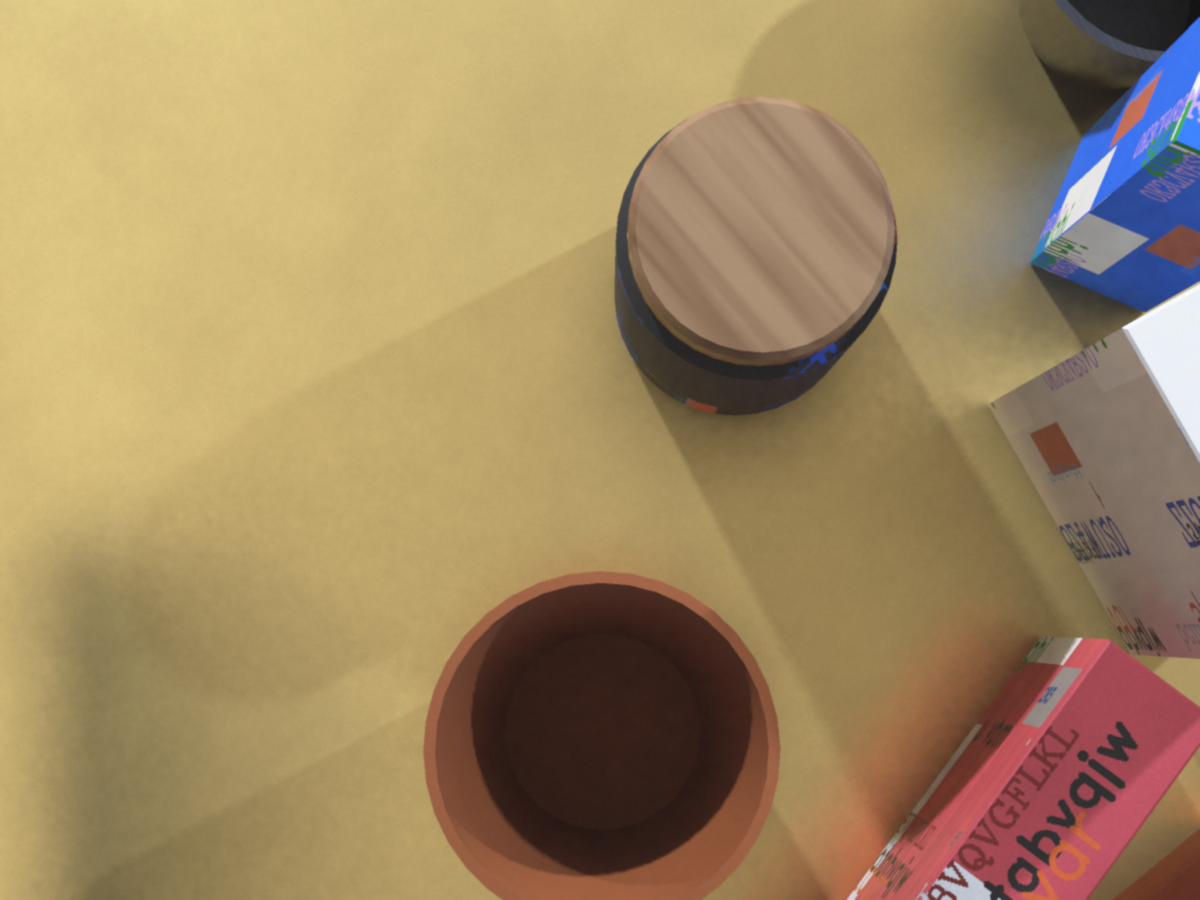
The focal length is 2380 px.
[request] distance camera the jar at pixel 751,254
[reply] approx. 59.2 centimetres
[request] the depth at the cup at pixel 601,744?
[reply] approx. 71.0 centimetres
[request] How far does point 678,301 lie from the point of view of this shot?
[reply] approx. 59.1 centimetres
